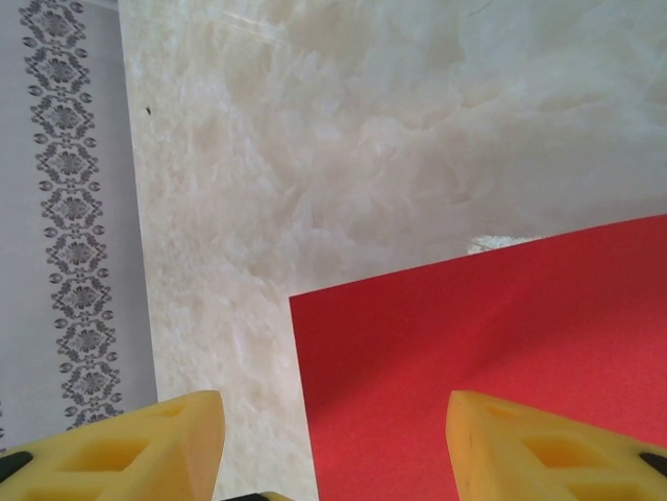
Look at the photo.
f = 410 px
How far off is the point at (450, 121) from whoever took this picture? (Unit: m) Reply in plain English.
In camera coordinates, the point at (450, 121) has a depth of 0.200 metres.
How far off is the point at (261, 105) from whoever took this picture? (Unit: m) Reply in plain English.
In camera coordinates, the point at (261, 105) has a depth of 0.313 metres.
How far off is the point at (305, 470) from whoever took this picture? (Unit: m) Reply in plain English.
In camera coordinates, the point at (305, 470) has a depth of 0.318 metres.
How far off is the point at (468, 400) from whoever took this picture? (Unit: m) Reply in plain English.
In camera coordinates, the point at (468, 400) has a depth of 0.082 metres.
How far off is the point at (452, 75) from whoever took this picture? (Unit: m) Reply in plain English.
In camera coordinates, the point at (452, 75) has a depth of 0.197 metres.
